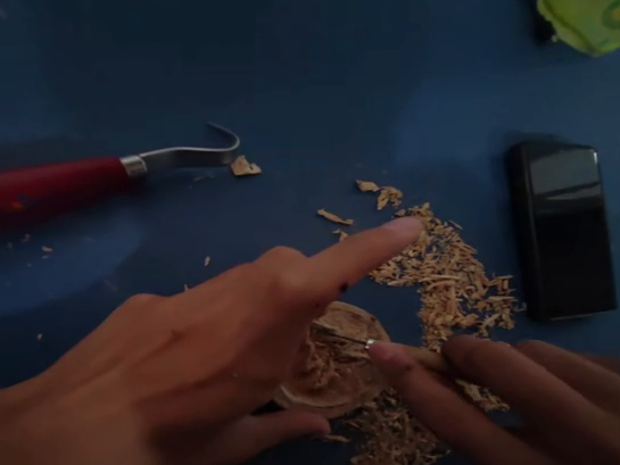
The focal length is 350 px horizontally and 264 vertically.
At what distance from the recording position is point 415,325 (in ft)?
0.731

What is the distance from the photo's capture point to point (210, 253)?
0.178 m

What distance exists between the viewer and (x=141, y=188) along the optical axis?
171mm

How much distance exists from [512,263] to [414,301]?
9.3 cm

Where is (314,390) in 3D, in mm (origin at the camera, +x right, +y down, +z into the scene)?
(4, 110, 172)

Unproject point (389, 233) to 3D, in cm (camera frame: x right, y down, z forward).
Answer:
(2.2, 0.1, 10.8)

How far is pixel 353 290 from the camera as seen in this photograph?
8.16 inches

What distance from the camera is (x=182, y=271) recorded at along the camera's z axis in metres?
0.168

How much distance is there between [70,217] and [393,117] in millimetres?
210

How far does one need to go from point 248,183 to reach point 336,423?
183 millimetres

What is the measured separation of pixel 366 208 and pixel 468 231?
0.083m

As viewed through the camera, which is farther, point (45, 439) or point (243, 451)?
point (243, 451)

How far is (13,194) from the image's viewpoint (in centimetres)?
12.6

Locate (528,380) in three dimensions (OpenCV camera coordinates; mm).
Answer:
(68, 61, 113)

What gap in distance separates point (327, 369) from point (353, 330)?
0.031 metres

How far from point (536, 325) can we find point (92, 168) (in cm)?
30.4

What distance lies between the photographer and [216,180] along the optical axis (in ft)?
0.633

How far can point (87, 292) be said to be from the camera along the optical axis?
0.145m

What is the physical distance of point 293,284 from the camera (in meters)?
0.094
